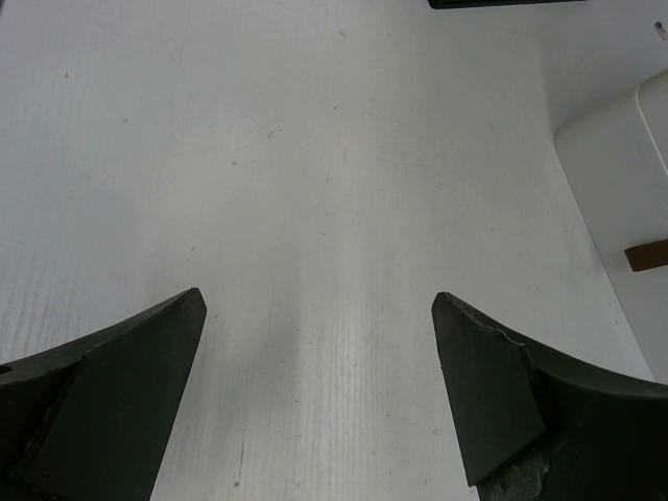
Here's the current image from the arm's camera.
Question: Along the approach vector, what's the offset from the TCP to the brown handle? No need to be exact.
Answer: 0.13m

Question: Measure the sideways offset of the brown handle from the jaws. No need to be exact.
Answer: right 0.27m

